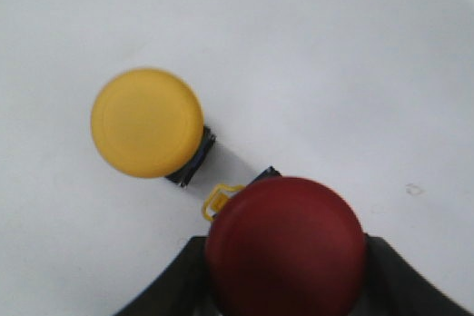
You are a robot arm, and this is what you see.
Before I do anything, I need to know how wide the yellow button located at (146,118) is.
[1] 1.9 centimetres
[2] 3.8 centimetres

[2]

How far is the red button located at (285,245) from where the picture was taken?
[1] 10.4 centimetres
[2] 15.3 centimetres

[1]

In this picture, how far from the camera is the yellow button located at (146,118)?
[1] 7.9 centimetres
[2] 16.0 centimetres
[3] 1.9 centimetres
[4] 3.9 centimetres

[2]

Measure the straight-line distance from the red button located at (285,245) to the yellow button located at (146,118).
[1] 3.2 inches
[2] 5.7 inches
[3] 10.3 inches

[1]

